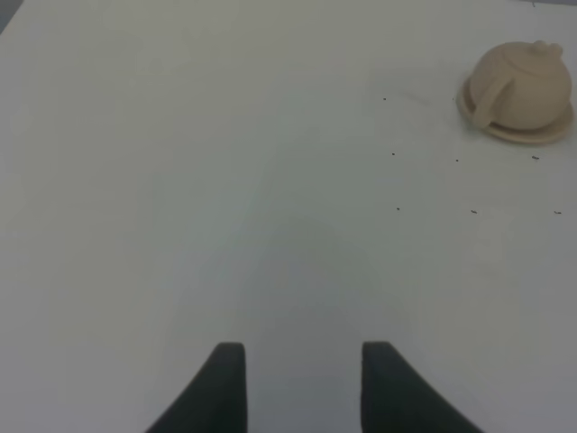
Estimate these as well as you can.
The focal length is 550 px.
Q1. How far are the teapot near column 523, row 86 and the point at column 141, row 220 from each other in cm? Digits only.
A1. 30.6

Q2. quick check: the point at column 193, row 40 or the point at column 266, row 126 closer to cam?
A2. point at column 266, row 126

Q3. How far is the teapot near column 523, row 86 from me, looking through this camera in cm? Digits only.
A3. 42.3

Q4. Find the distance between the point at column 562, row 106 and the camera. Use cm. Digits only.
A4. 43.7

Q5. What distance separates the point at column 550, row 75 from the camera in cm? Digits only.
A5. 42.1

Q6. What's the depth of the point at column 46, row 208 in this frame in cm? Digits only.
A6. 40.9

Q7. What is the depth value of the point at column 340, row 252 in cm? Digits only.
A7. 38.8

Q8. Could you estimate how far the point at column 141, row 220 is from the camera in cm? Digits only.
A8. 40.3

